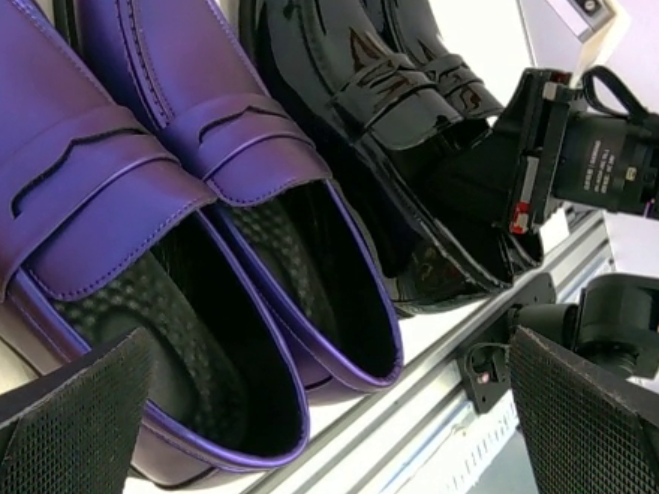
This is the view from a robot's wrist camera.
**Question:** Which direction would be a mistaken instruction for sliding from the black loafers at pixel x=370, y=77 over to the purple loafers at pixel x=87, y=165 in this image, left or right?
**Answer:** right

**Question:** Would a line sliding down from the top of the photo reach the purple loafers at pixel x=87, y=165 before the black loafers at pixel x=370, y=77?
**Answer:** no

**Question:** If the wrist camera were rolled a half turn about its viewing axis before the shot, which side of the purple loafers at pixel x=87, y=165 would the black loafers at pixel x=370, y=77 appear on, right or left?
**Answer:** left

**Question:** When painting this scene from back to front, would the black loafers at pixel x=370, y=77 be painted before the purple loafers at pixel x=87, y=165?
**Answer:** yes

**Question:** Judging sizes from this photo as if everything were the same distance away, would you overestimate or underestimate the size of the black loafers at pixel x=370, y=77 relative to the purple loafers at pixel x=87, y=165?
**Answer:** underestimate

